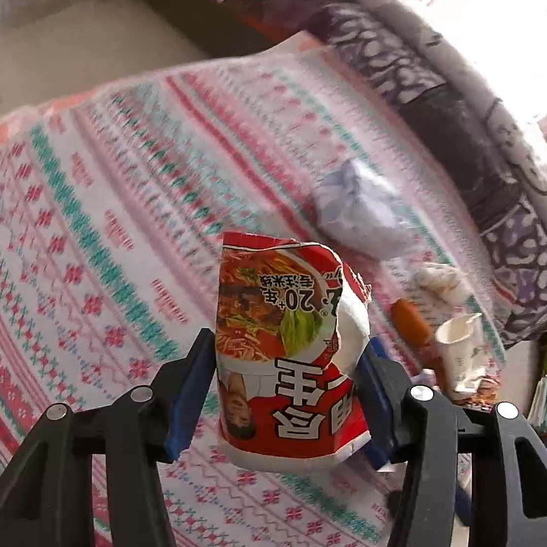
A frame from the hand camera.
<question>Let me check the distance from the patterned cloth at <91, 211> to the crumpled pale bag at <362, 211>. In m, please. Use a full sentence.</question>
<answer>The vector from the patterned cloth at <91, 211> to the crumpled pale bag at <362, 211> has a length of 0.232 m.</answer>
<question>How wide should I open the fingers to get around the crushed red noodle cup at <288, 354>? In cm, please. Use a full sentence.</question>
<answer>Width-wise, the crushed red noodle cup at <288, 354> comes in at 4.9 cm.</answer>
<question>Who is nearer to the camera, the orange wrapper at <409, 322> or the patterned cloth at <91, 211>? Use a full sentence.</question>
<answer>The orange wrapper at <409, 322> and the patterned cloth at <91, 211> differ in depth, and the closer of them is the patterned cloth.</answer>
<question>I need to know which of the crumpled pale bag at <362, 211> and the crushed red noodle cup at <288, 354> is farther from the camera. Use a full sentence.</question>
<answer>For the crumpled pale bag at <362, 211> versus the crushed red noodle cup at <288, 354>, the deeper object is the crumpled pale bag.</answer>
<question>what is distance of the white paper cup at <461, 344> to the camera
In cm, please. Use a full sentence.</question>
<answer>From where the picture was taken, the white paper cup at <461, 344> is about 25.6 cm away.</answer>
